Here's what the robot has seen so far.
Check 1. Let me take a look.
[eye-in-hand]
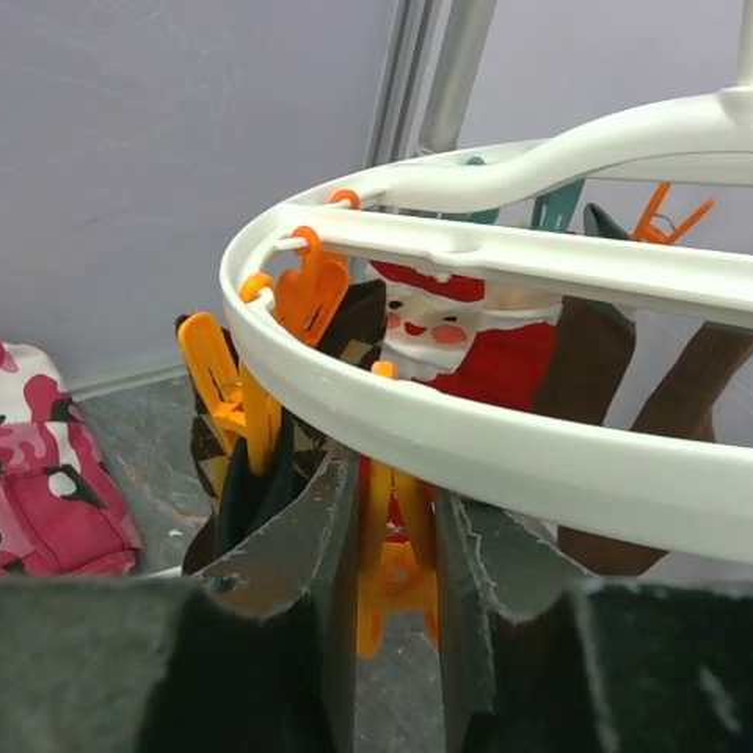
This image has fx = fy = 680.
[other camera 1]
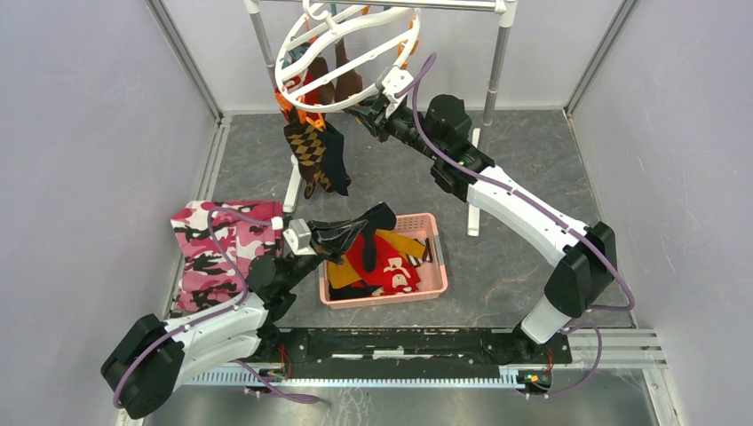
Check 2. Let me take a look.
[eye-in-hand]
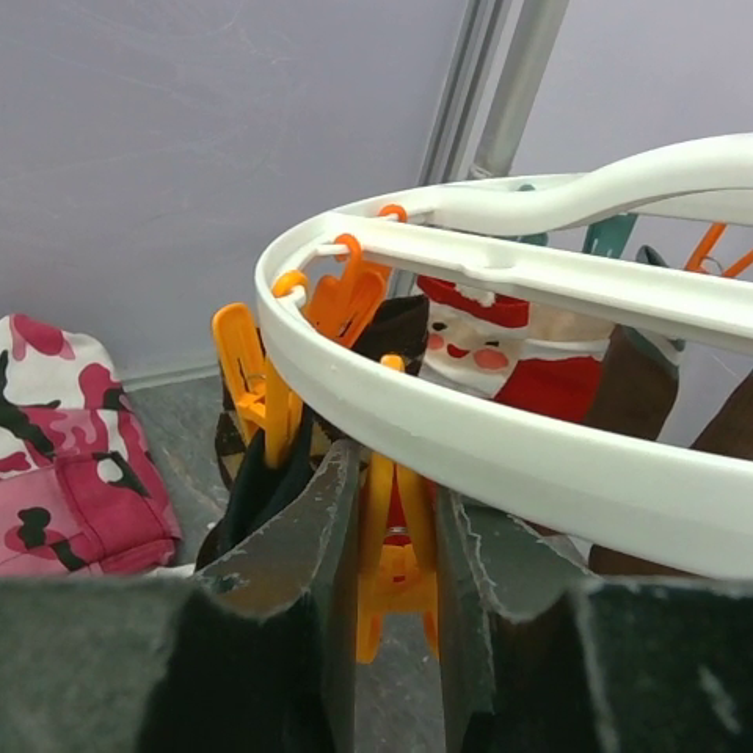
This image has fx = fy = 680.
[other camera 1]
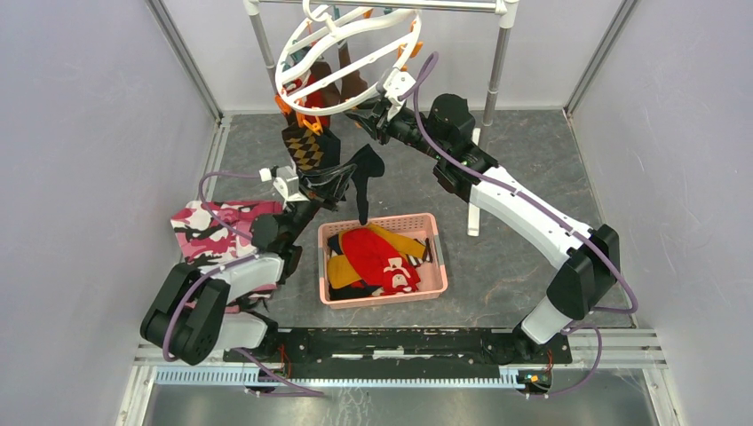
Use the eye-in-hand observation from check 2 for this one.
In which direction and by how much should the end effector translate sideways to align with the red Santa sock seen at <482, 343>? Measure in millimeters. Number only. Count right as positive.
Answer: +28
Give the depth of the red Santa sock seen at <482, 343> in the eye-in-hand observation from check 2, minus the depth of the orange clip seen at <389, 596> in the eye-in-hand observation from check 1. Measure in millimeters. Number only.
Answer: 110
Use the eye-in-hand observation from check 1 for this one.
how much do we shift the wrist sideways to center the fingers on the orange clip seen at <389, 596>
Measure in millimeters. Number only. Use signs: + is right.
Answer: -2
